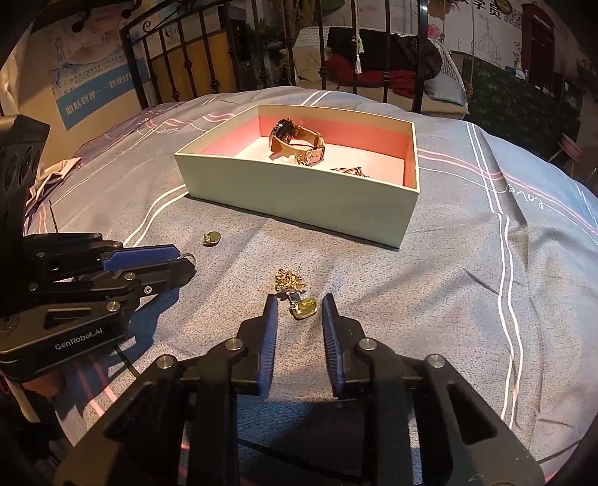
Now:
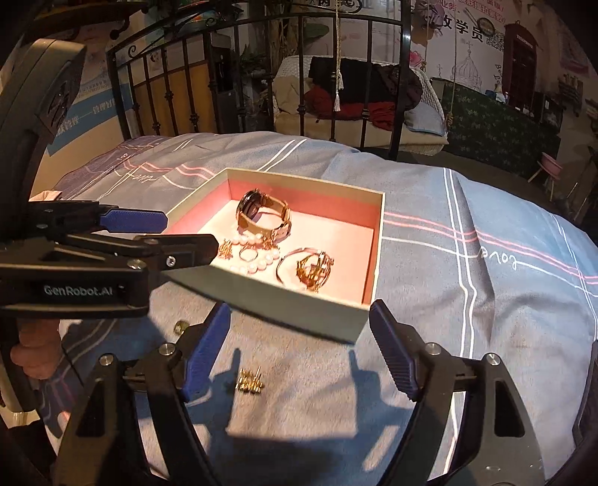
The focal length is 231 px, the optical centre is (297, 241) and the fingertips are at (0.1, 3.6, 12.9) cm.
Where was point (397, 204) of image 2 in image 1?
[425, 142]
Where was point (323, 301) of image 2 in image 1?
[366, 183]
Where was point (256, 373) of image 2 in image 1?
[296, 273]
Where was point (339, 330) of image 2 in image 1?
[382, 231]
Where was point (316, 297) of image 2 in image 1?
[359, 178]
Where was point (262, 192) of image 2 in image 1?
[294, 122]
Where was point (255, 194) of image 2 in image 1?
[288, 123]
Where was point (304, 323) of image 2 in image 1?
[345, 222]
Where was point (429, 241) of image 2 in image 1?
[458, 173]
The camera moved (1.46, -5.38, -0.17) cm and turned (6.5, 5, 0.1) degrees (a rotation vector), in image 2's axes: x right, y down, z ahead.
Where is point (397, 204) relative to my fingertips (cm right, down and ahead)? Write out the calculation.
Match in image 1: (425, 142)
Lens distortion: too large to triangulate
Estimated depth ≈ 28.9 cm
Right of the camera ≈ 13.5 cm
Down from the camera ≈ -5.0 cm
Offset = (right, down, depth) - fingertips = (13.5, -5.0, 28.9) - (0.1, 3.6, 12.9) = (13.4, -8.6, 16.0) cm
If I closed now, would that point be between the fingertips? no
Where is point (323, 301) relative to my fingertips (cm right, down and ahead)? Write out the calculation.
Match in image 1: (366, 183)
Lens distortion: small
With the camera's turn undone = (366, 183) rotated by (-6.5, -5, -0.1) degrees = (343, 211)
Parallax in y = 211 - 301 = -90 px
Pixels from centre = 211 - 241 = -30 px
Depth = (focal length * move down - pixels from centre * move ahead) / parallax = (231 * (-5.38) - (-30) * (-0.17)) / (-90) = (-1242.78 - 5.1) / (-90) = -1247.88 / (-90) = 13.9 cm
Right of the camera = (x - centre x) * depth / focal length = (323 - 297) * 13.9 / 231 = 1.6 cm
Down from the camera = (y - centre y) * depth / focal length = (301 - 241) * 13.9 / 231 = 3.6 cm
Offset = (right, down, depth) - fingertips = (1.6, 3.6, 13.9) - (0.1, 3.6, 12.9) = (1.5, 0.0, 1.0) cm
If I closed now, would that point be between the fingertips? maybe
